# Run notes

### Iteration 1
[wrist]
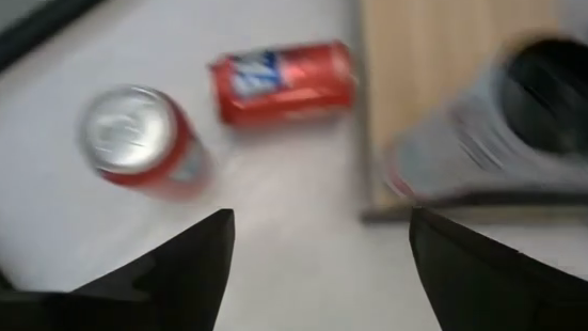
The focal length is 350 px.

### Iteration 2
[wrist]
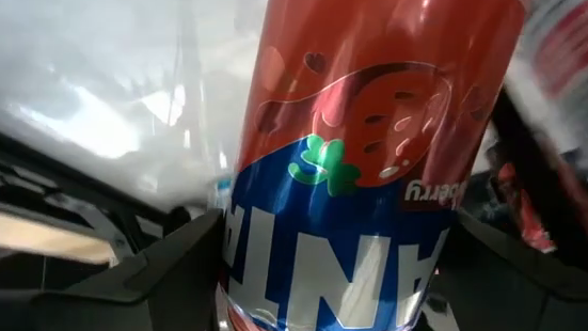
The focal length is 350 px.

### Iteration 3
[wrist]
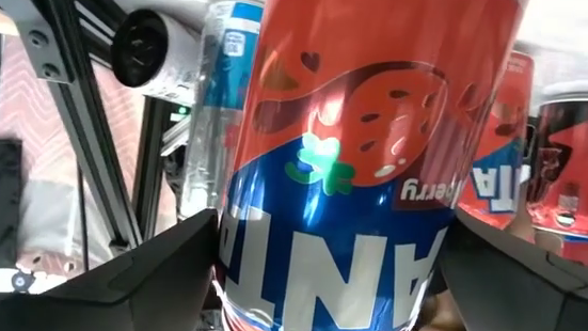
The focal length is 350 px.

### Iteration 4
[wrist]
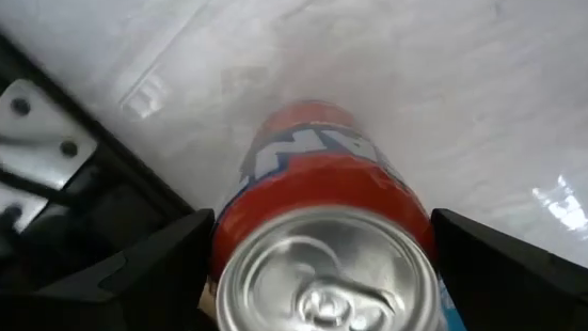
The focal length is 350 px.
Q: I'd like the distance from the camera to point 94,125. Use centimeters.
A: 18.8 centimeters
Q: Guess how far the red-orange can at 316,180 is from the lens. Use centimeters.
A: 8.0 centimeters
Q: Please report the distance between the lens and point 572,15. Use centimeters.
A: 17.3 centimeters
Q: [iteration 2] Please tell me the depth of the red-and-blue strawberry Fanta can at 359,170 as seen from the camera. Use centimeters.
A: 6.9 centimeters
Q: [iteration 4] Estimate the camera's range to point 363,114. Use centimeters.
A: 19.2 centimeters
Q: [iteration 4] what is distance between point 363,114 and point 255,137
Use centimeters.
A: 6.1 centimeters
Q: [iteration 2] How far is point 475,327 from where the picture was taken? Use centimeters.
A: 8.1 centimeters
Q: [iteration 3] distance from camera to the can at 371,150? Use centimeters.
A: 7.1 centimeters
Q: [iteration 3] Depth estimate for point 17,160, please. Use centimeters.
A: 200.3 centimeters
